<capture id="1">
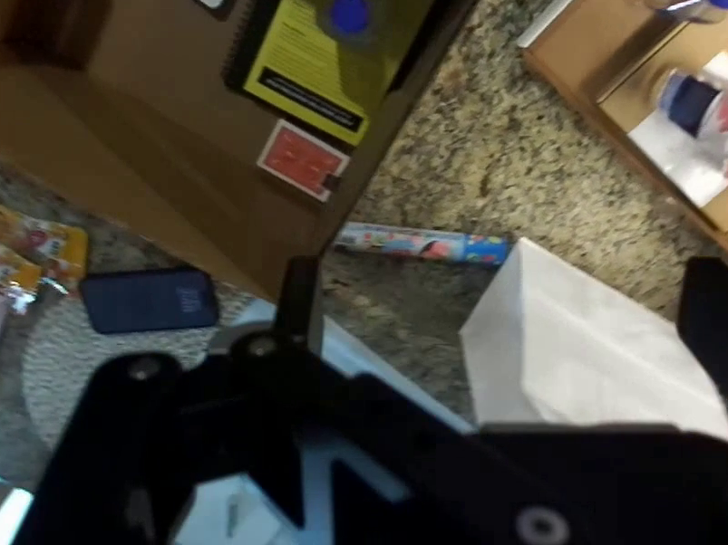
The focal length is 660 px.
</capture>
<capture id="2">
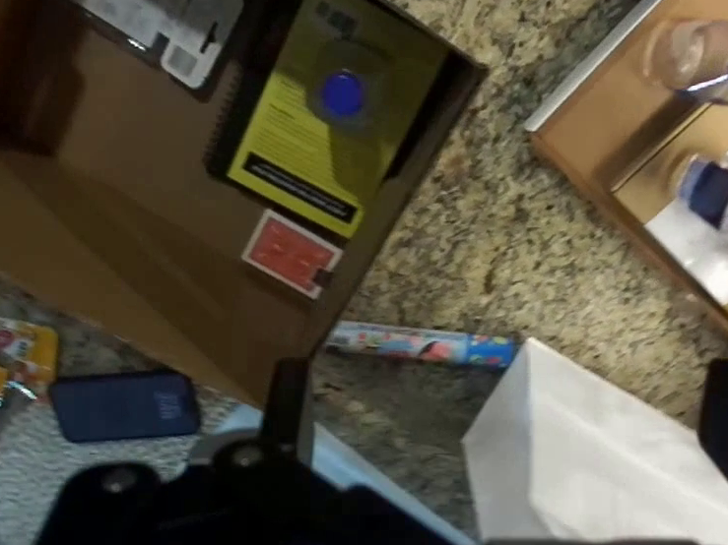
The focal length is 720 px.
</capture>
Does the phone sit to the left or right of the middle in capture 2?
left
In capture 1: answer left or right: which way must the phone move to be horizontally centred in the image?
right
